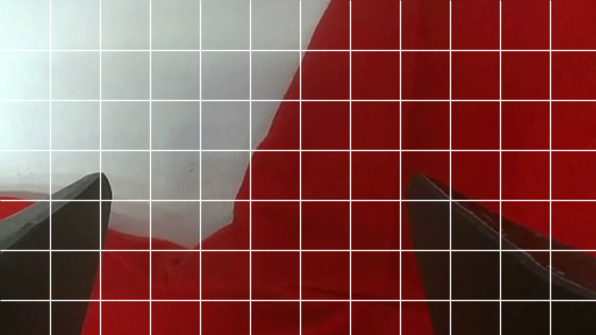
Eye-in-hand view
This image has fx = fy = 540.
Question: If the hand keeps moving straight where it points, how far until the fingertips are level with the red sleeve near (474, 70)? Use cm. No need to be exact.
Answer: 4cm

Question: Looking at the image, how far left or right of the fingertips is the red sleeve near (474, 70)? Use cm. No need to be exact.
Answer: Right 7cm

